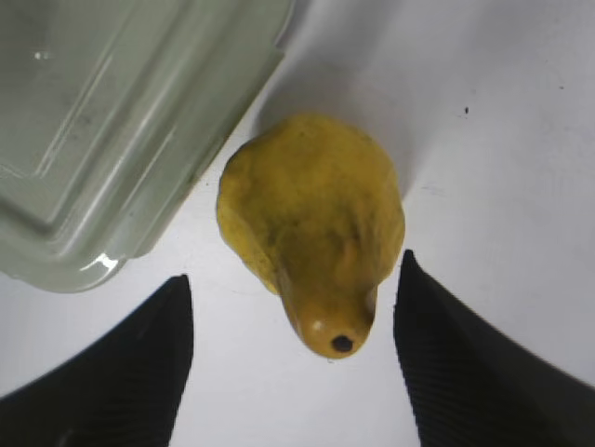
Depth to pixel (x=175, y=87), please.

about 13.4 cm

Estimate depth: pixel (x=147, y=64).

about 13.2 cm

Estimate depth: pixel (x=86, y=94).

about 13.6 cm

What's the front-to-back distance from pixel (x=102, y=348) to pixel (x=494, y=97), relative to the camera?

about 10.7 cm

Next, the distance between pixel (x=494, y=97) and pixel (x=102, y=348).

about 17.3 cm

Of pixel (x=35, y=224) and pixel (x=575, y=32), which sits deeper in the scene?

pixel (x=575, y=32)

